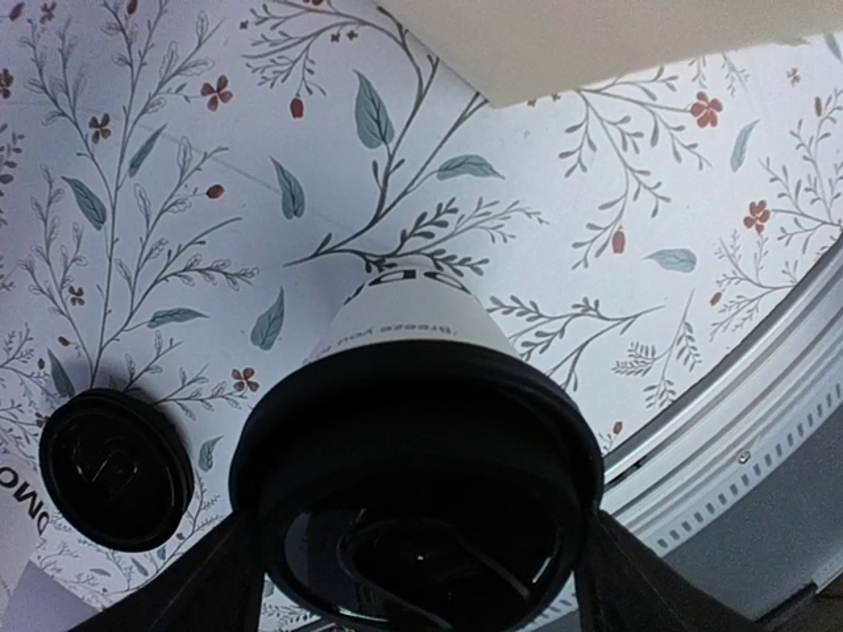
fingertip-to-black lid at (115, 464) distance:
19 centimeters
